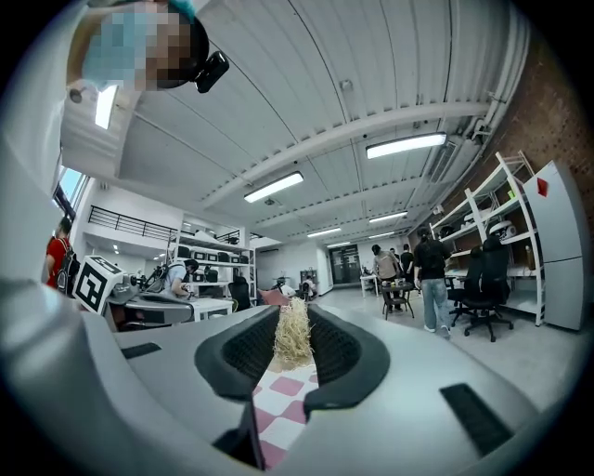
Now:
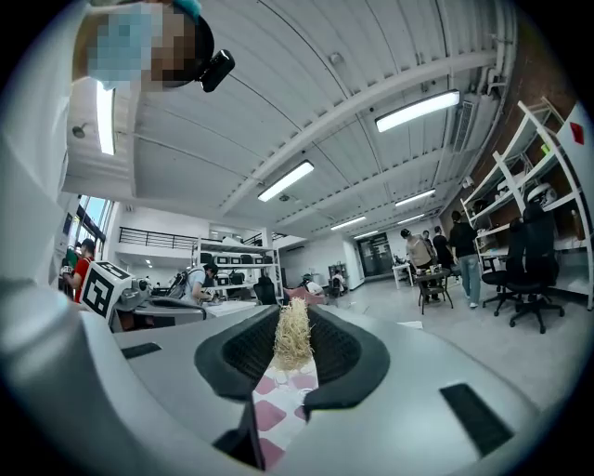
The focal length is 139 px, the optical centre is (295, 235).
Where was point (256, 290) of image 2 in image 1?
[230, 289]
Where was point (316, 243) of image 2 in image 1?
[289, 247]
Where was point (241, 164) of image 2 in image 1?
[233, 162]
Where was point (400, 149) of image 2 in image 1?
[382, 173]
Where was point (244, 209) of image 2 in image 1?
[227, 206]
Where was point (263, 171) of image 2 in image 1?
[253, 173]
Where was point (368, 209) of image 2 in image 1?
[343, 221]
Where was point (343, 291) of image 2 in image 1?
[312, 296]
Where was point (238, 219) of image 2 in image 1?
[218, 215]
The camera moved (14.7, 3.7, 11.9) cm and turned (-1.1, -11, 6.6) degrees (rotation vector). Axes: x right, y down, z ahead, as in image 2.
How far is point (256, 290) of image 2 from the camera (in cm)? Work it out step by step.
Match in image 1: (230, 289)
Lens distortion: too large to triangulate
Estimated depth ≈ 281.1 cm
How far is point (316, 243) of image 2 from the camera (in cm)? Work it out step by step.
Match in image 1: (289, 247)
Lens distortion: small
With the camera's turn undone = (289, 247) rotated by (1.1, 11, -6.6) degrees = (317, 243)
Parallax in x = 317 - 316 = 1 px, too small to triangulate
Estimated depth ≈ 546.6 cm
